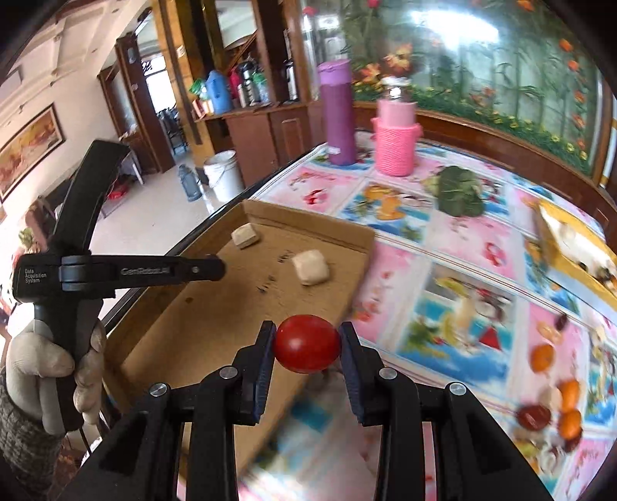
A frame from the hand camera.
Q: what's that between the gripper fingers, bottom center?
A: a shiny red tomato
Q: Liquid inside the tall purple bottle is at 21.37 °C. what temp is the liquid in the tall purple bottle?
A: The liquid in the tall purple bottle is at 21.37 °C.
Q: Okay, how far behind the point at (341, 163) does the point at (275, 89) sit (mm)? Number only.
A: 777
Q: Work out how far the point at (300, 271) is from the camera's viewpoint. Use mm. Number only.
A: 238
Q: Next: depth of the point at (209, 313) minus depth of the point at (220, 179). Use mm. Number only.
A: -1514
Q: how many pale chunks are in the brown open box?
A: two
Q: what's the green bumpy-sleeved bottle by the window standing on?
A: The bumpy-sleeved bottle is pink, not green, and it's standing on the table with the patterned cloth.
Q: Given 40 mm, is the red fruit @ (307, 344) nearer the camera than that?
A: No
